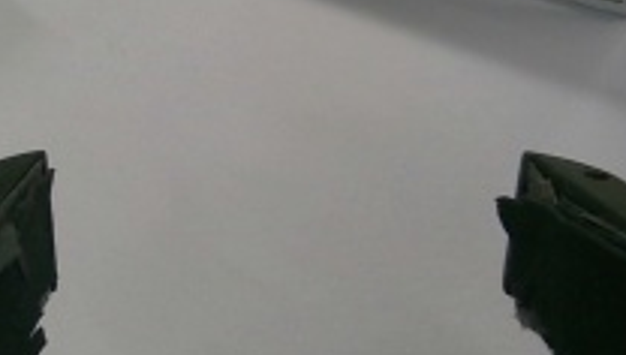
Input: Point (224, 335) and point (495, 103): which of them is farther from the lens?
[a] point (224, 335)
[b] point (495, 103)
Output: [b]
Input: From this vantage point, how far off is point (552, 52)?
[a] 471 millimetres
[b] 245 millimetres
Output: [b]
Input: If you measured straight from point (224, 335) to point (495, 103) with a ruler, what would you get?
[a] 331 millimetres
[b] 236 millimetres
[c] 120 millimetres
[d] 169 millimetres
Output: [c]
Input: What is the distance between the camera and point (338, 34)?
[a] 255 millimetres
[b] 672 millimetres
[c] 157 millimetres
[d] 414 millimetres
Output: [a]
